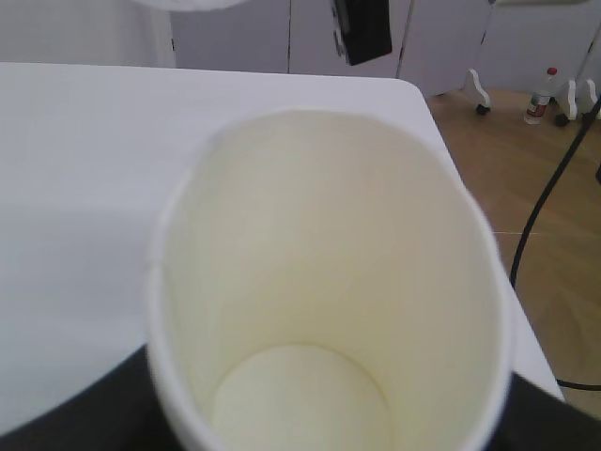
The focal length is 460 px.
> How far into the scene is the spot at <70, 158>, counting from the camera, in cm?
Roughly 35.8 centimeters
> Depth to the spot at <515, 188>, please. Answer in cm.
Roughly 147.5 centimeters
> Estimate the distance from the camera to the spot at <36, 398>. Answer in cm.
Roughly 21.3 centimeters
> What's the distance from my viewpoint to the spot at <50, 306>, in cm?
Roughly 25.3 centimeters
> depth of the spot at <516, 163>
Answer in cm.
Roughly 158.4 centimeters
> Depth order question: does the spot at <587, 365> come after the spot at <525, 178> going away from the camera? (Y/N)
N
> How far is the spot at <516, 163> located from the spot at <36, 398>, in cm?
Roughly 163.6 centimeters
